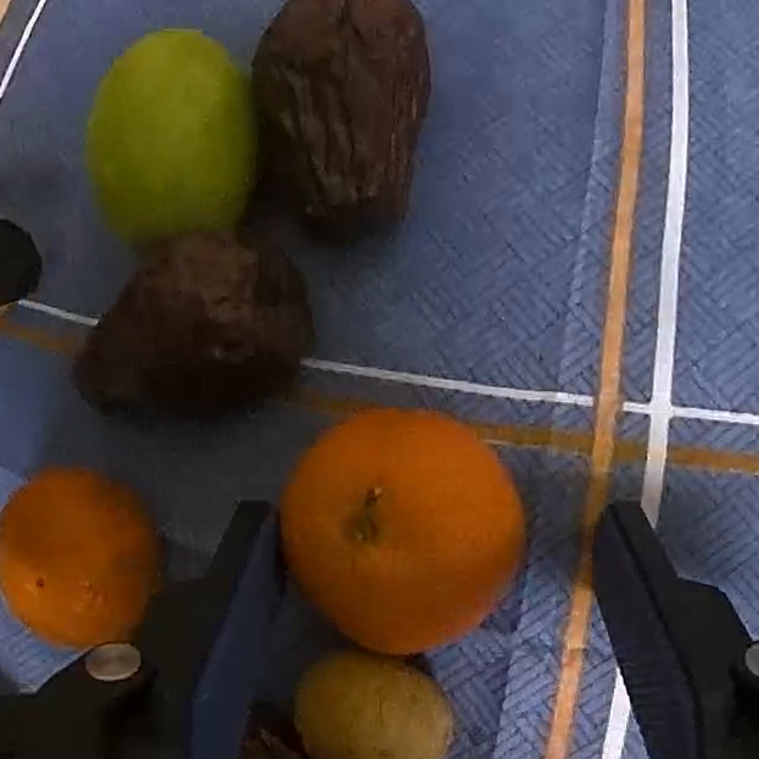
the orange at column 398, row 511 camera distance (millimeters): 105
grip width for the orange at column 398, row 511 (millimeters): 37
